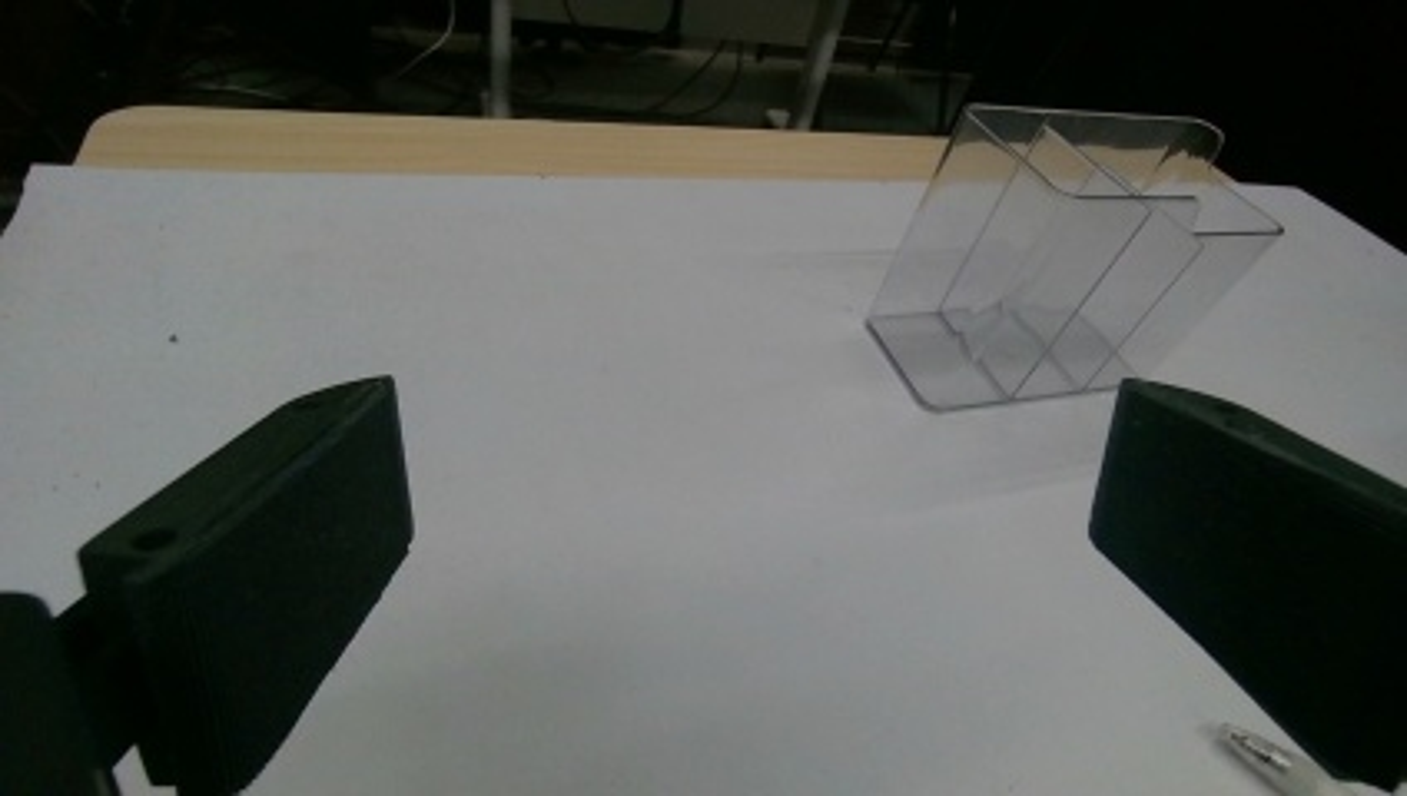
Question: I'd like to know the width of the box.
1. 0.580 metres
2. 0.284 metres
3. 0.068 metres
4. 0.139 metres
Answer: 4.

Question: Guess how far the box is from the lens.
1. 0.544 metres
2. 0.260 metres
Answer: 2.

